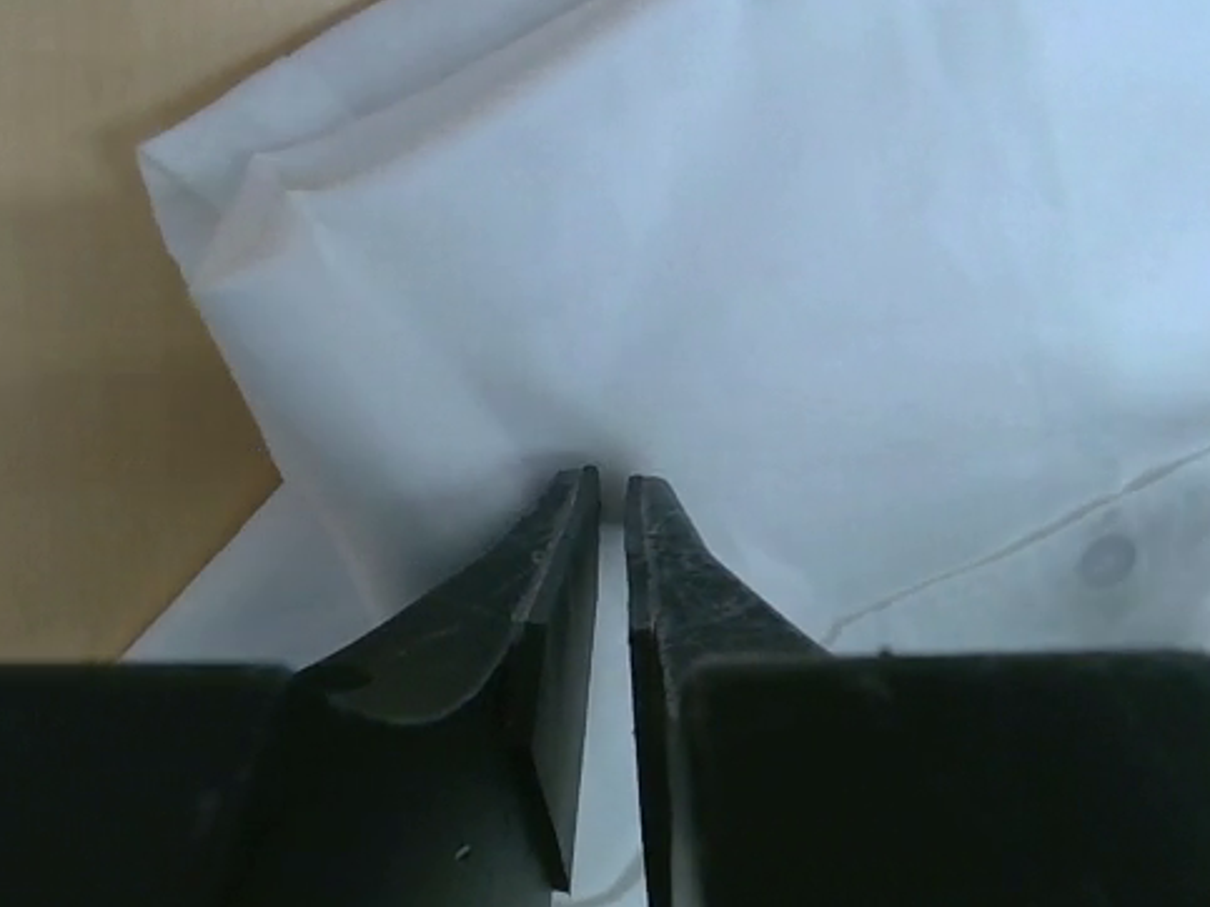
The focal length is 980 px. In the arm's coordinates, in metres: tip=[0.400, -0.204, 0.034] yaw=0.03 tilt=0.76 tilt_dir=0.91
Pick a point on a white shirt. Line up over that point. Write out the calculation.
White shirt: at (842, 274)
Spot straight below the gripper: (602, 485)
Offset right in the picture ≈ 0.043 m
Offset up in the picture ≈ 0.029 m
Picture right, in the arm's axes = (cos(yaw), sin(yaw)) = (cos(0.03), sin(0.03)) = (1.000, 0.030)
Picture up, in the arm's axes = (-sin(yaw), cos(yaw)) = (-0.030, 1.000)
Move = offset right * picture right + offset up * picture up = 0.043 * (1.000, 0.030) + 0.029 * (-0.030, 1.000) = (0.042, 0.030) m
New position = tip + move = (0.400, -0.204) + (0.042, 0.030) = (0.442, -0.174) m
Distance to move = sqrt(0.042^2 + 0.030^2) = 0.052 m
Lined up already (within 0.02 m)? 0.052 >= 0.02, so no
